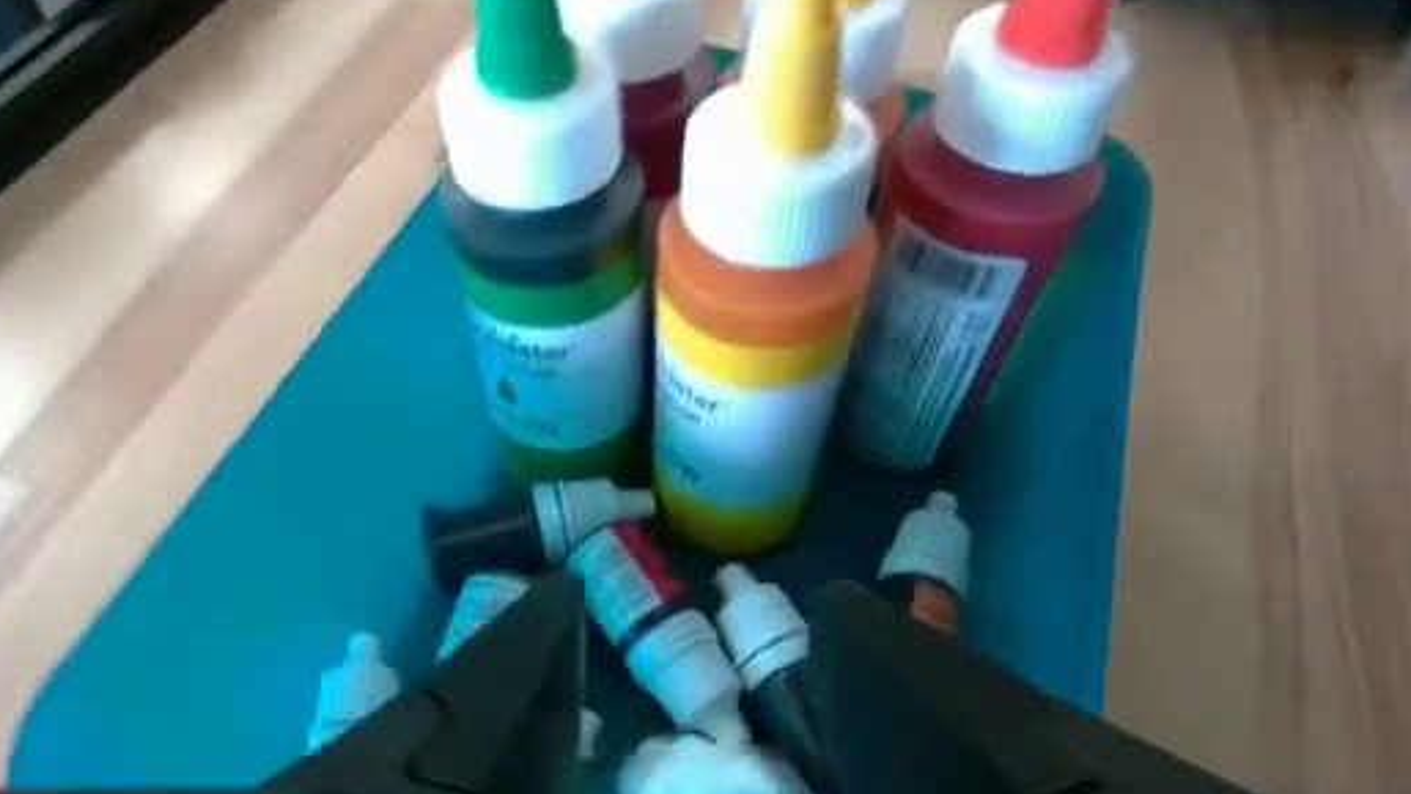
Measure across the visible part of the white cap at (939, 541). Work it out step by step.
Actual size ~ 1.4 cm
Edges: (900, 532), (969, 548)
Size in pixels = sqrt((969 - 900)**2 + (548 - 532)**2) = 71 px
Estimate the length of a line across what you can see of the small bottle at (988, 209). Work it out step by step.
Actual size ~ 3.3 cm
Edges: (891, 157), (1065, 251)
Size in pixels = sqrt((1065 - 891)**2 + (251 - 157)**2) = 198 px
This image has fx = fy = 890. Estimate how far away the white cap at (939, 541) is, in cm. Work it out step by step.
Distance = focal length * actual size / size in pixels = 890 * 1.4 / 71 = 17.5 cm
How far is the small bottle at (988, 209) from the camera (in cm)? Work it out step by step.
Distance = focal length * actual size / size in pixels = 890 * 3.3 / 198 = 14.8 cm
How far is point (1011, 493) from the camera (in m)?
0.200
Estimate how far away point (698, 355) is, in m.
0.145
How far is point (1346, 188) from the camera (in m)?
0.264
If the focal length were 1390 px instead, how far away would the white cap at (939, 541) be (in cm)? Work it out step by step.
Distance = focal length * actual size / size in pixels = 1390 * 1.4 / 71 = 27.4 cm
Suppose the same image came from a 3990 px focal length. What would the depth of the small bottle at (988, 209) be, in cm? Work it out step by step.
Distance = focal length * actual size / size in pixels = 3990 * 3.3 / 198 = 66.5 cm
